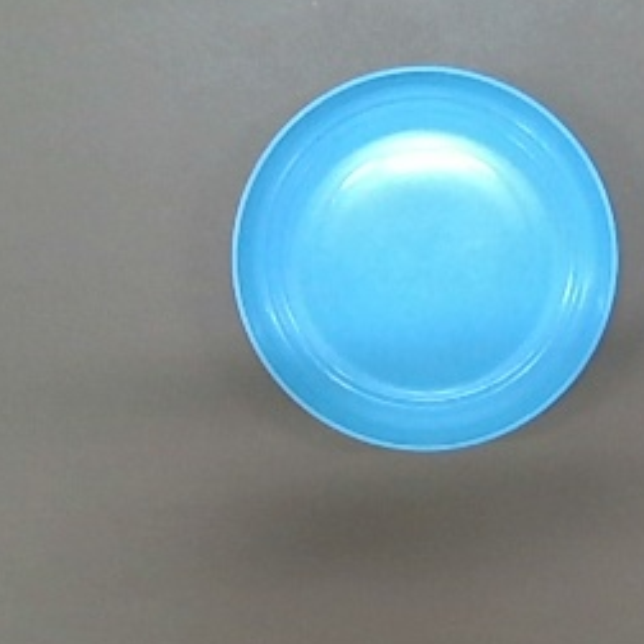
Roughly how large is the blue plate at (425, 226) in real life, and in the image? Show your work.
Physical size ≈ 19.6 cm
Opposite edges: (233, 258), (617, 258)
Size in pixels = 617 − 233 = 384 px
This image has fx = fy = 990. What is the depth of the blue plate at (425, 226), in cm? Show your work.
Depth = focal length × physical size / size in pixels = 990 × 19.6 / 384 = 50.5 cm
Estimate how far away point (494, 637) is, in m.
0.580
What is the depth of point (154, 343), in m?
0.544
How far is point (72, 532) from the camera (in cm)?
57.0
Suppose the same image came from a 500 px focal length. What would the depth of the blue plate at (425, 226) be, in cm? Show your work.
Depth = focal length × physical size / size in pixels = 500 × 19.6 / 384 = 25.5 cm
